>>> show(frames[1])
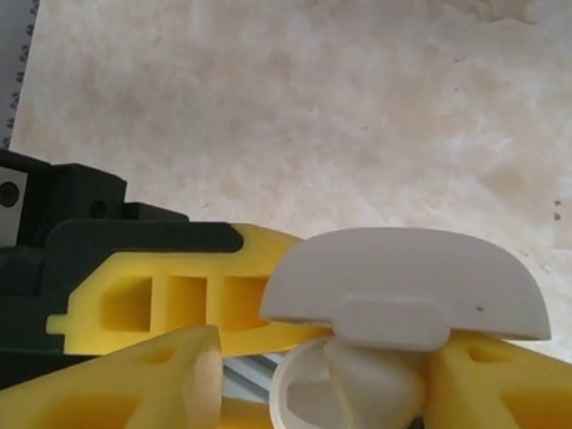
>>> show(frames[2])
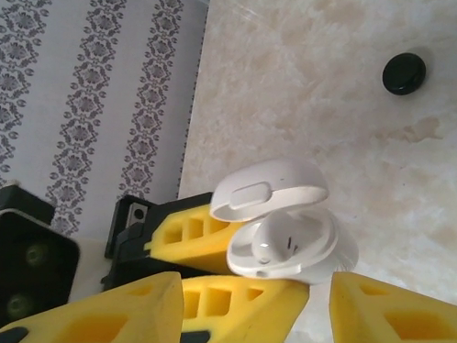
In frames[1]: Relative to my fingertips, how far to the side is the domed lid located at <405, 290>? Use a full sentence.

Measured left/right from the fingertips, the domed lid located at <405, 290> sits 12 mm to the right.

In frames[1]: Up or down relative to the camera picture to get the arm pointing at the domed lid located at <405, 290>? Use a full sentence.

In the camera picture, the jaws need to travel toward the domed lid located at <405, 290> by going up.

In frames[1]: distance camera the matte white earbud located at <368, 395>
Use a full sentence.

The matte white earbud located at <368, 395> has a depth from the camera of 86 mm.

